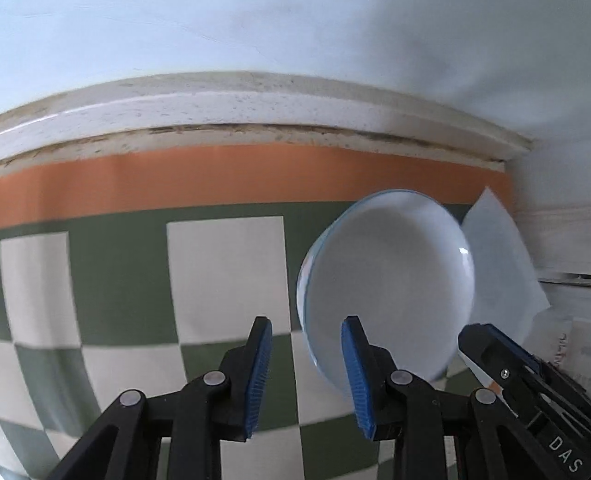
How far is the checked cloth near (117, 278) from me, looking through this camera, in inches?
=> The checked cloth near (117, 278) sits about 6.2 in away.
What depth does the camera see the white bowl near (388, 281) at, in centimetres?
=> Around 16.6 cm.
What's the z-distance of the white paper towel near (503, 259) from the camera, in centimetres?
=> It's roughly 23.5 cm from the lens.
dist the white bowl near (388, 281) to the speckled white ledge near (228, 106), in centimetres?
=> roughly 14.6 cm
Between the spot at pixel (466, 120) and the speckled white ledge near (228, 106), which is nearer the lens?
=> The speckled white ledge near (228, 106) is closer.
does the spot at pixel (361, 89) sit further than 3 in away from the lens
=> yes
